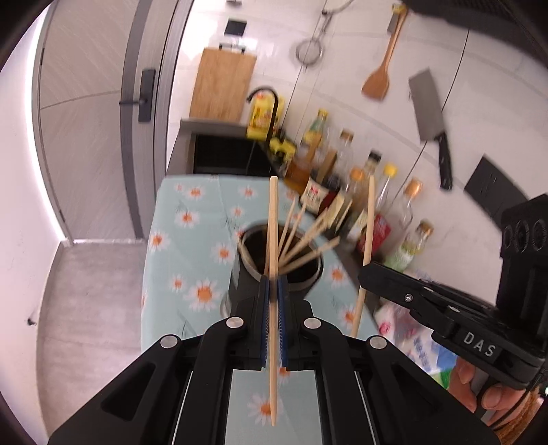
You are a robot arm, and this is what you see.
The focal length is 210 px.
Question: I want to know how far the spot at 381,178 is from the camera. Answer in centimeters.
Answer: Approximately 44 cm

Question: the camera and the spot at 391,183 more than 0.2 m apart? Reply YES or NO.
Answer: YES

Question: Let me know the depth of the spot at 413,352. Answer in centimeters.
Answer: Approximately 30 cm

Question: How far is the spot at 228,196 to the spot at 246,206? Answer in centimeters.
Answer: Approximately 6 cm

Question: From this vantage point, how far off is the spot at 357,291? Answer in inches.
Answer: Approximately 18 in

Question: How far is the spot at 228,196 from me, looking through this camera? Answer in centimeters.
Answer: Approximately 57 cm

